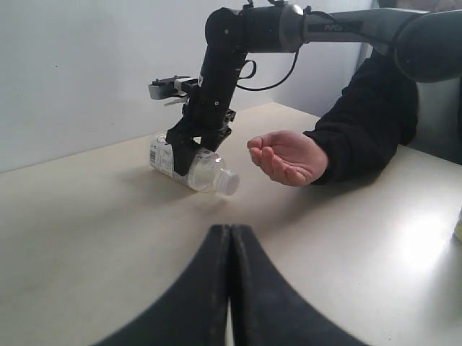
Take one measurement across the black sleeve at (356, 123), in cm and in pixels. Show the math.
Actual span ≈ 15.9 cm
Edges: (334, 105), (393, 155)
Apparent span = √((393 − 334)² + (155 − 105)²) = 77 px
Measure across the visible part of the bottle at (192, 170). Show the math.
Actual span ≈ 6.4 cm
Edges: (187, 185), (200, 148)
Apparent span = √((200 − 187)² + (185 − 148)²) = 39 px
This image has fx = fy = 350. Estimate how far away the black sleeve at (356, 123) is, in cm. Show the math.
Depth = focal length × actual span / apparent span = 350 × 15.9 / 77 = 72.3 cm
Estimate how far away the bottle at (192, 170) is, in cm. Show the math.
Depth = focal length × actual span / apparent span = 350 × 6.4 / 39 = 57.4 cm
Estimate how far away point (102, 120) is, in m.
0.69
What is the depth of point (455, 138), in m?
0.84
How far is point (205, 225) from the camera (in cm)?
51.1
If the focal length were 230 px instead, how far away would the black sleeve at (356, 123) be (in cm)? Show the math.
Depth = focal length × actual span / apparent span = 230 × 15.9 / 77 = 47.5 cm
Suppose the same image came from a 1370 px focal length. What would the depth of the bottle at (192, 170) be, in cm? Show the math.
Depth = focal length × actual span / apparent span = 1370 × 6.4 / 39 = 224.8 cm
